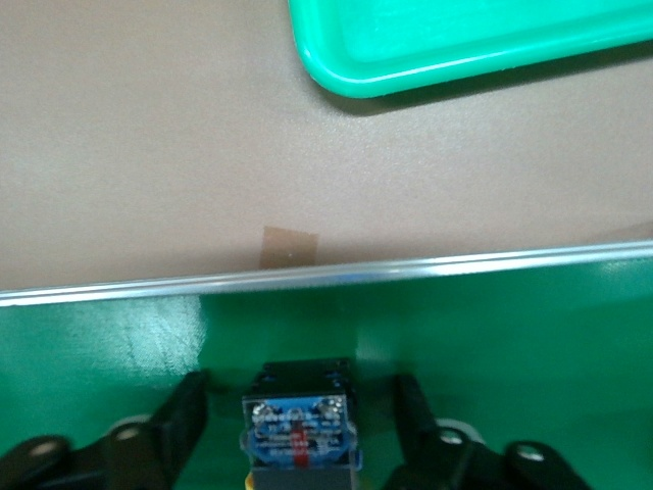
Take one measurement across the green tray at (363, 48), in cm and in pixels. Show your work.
True size ≈ 12.9 cm
Edges: (298, 49), (599, 49)
Size in pixels = 599 - 298 = 301 px
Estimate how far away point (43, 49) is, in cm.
20.9
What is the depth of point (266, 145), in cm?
20.6
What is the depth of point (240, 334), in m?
0.143
